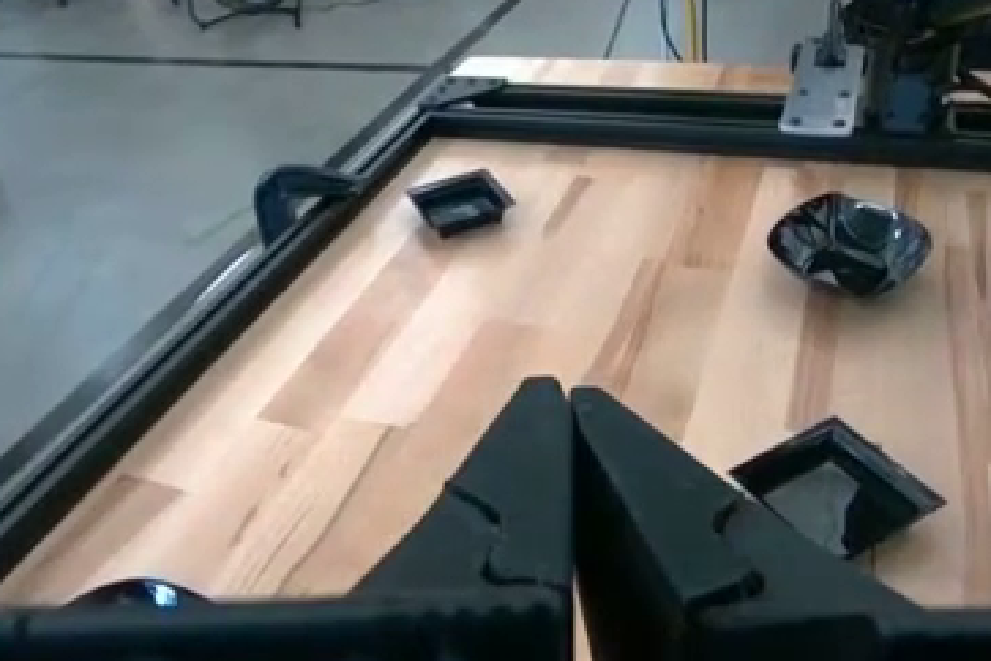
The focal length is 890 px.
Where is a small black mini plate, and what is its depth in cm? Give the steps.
Location: (462, 203)
Endpoints: (422, 215), (503, 191)
Size in pixels = sqrt((503 - 422)^2 + (215 - 191)^2) = 84 px
Actual size: about 5.9 cm
Distance = focal length * actual size / size in pixels = 890 * 5.9 / 84 = 62.5 cm
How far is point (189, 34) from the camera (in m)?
4.02
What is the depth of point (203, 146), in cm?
300.3
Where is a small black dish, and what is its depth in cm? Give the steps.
Location: (844, 241)
Endpoints: (778, 223), (922, 266)
Size in pixels = sqrt((922 - 778)^2 + (266 - 223)^2) = 150 px
Actual size: about 8.1 cm
Distance = focal length * actual size / size in pixels = 890 * 8.1 / 150 = 48.1 cm
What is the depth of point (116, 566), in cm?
39.7
